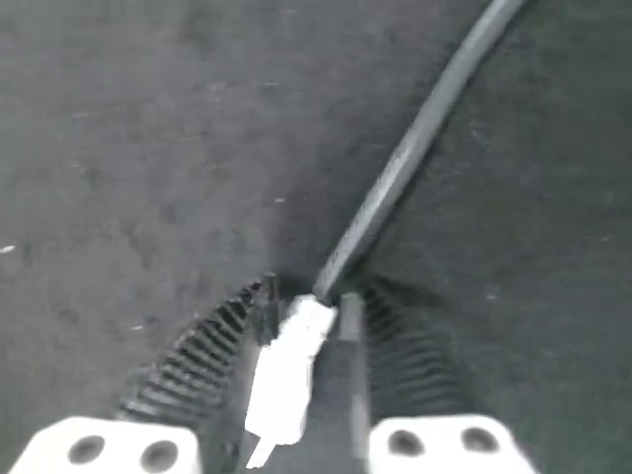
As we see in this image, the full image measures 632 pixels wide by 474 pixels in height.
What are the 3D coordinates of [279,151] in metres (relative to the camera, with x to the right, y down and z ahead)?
(-0.007, -0.019, 0.109)

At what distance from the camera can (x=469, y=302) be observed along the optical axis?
0.111m

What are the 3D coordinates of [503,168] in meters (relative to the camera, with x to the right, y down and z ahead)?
(0.043, -0.014, 0.101)

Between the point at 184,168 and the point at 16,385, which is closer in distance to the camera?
the point at 184,168

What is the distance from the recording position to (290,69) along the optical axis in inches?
4.05

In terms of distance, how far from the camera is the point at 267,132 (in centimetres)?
10.8

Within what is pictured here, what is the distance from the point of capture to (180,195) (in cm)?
11.7

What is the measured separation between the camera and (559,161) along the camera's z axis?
0.323ft

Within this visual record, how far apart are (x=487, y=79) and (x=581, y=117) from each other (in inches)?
0.83

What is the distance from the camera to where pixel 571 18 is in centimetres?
9.0

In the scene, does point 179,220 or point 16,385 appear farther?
point 16,385

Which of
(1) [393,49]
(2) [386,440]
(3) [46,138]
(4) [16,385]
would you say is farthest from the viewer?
(4) [16,385]

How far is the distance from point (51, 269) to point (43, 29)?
65 mm

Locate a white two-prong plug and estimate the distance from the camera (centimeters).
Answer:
[288,370], 11.6 centimeters

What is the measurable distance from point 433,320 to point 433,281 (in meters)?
0.011

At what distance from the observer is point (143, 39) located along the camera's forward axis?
0.107 metres

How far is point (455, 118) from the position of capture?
10.0cm

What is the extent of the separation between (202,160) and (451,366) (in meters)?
0.075
